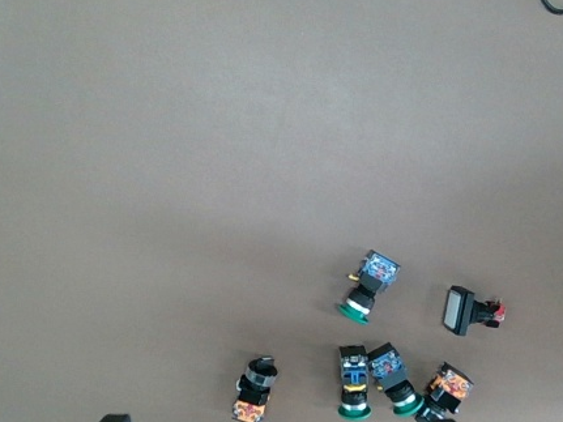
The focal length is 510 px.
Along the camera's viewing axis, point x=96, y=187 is 573 mm out.
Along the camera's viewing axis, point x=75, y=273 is 583 mm out.
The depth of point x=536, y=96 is 541 mm.
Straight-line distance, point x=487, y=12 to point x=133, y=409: 598 mm.
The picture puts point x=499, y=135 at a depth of 546 mm.
